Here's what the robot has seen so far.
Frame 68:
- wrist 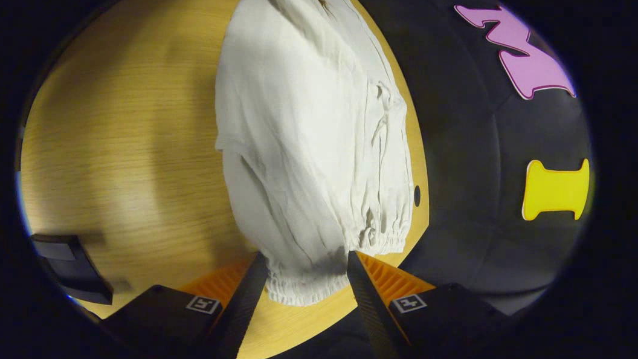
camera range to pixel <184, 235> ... 108 mm
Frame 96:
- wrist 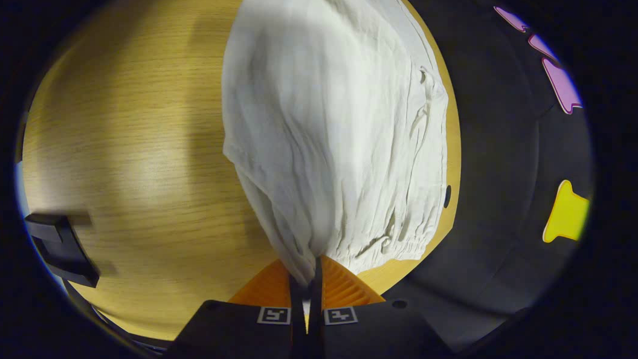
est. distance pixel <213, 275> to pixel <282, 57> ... 182 mm
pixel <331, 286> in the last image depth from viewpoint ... 88 mm
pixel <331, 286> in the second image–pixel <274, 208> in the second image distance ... 60 mm
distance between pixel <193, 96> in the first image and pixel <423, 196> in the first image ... 568 mm
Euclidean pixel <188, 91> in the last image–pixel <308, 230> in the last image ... 131 mm
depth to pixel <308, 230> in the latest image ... 121 mm
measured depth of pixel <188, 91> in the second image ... 92 mm
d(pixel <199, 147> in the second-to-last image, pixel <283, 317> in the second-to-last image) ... 204 mm
